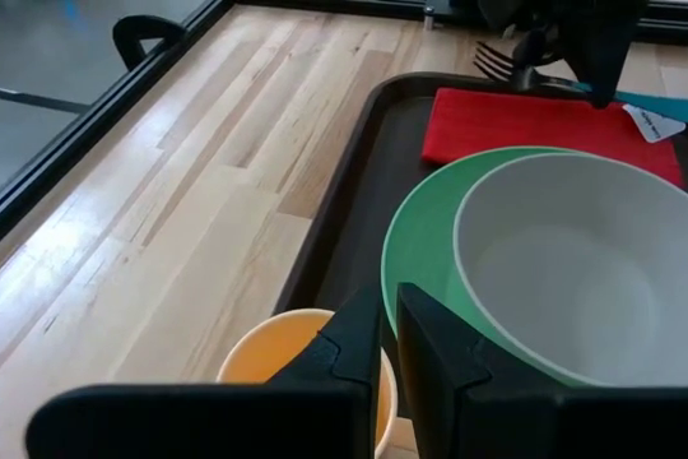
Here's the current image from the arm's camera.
From which side of the photo should a sideways-moving cover start so that the orange cup near <269, 346> stays visible longer than the white tag near <656, 126>, left or right? -> right
To set a cup at the far right of the pair in the image, next to which object should it go, the orange cup near <269, 346> or the teal handle near <686, 110>? -> the teal handle
Suppose the image is mirrored across its horizontal midline. Is the white tag near <656, 126> then left or right of centre? -> right
If the camera's view of one object were obstructed by the other after lining them up, which would be getting obstructed, the orange cup near <269, 346> or the teal handle near <686, 110>? -> the teal handle
If a rail moved the gripper sideways until it reached the teal handle near <686, 110>, would it carry the gripper left or right in the camera image? -> right
Moving straight from the camera at a steady speed, which of the orange cup near <269, 346> or the white tag near <656, 126> would be reached sooner? -> the orange cup
